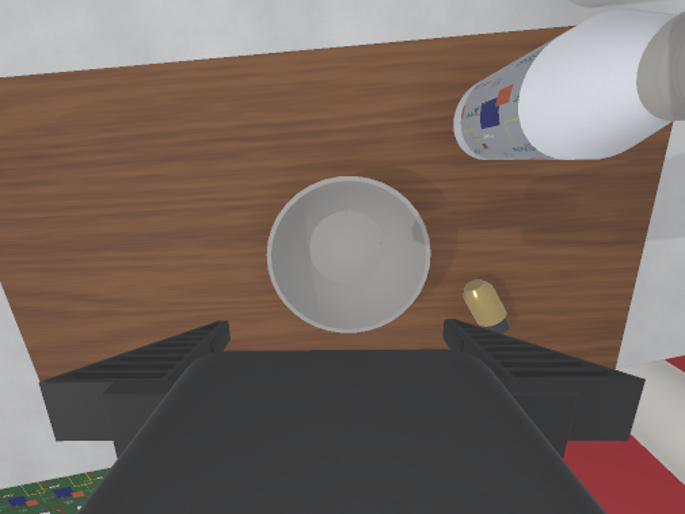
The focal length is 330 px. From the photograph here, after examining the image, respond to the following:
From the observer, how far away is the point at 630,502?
491 millimetres

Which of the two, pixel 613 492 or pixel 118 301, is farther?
pixel 613 492

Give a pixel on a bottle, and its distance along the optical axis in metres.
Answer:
(619, 82), 0.112 metres

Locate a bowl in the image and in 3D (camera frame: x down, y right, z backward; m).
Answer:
[349,254], at (-0.002, 0.004, -0.256)

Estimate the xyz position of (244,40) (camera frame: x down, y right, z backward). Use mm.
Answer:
(-143, -65, -220)

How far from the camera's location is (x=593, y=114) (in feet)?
0.400

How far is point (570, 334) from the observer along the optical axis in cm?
28.0

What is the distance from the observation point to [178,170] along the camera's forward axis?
9.52 inches

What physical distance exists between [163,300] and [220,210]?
3.71 inches

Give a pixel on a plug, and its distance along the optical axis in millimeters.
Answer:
[486,305], 248 millimeters

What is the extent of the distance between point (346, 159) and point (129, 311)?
0.222 m

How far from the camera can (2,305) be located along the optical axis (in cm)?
27.3

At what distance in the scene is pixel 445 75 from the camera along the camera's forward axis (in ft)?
0.744

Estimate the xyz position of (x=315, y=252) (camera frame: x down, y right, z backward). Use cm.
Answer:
(-0.3, -2.2, -25.6)

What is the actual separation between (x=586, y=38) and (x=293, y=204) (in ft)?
0.509

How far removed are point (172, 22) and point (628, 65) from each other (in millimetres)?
247

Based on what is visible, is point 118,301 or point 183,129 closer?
point 183,129

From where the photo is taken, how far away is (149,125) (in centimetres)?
23.3

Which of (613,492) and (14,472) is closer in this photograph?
(14,472)

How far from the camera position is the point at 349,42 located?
0.727 ft
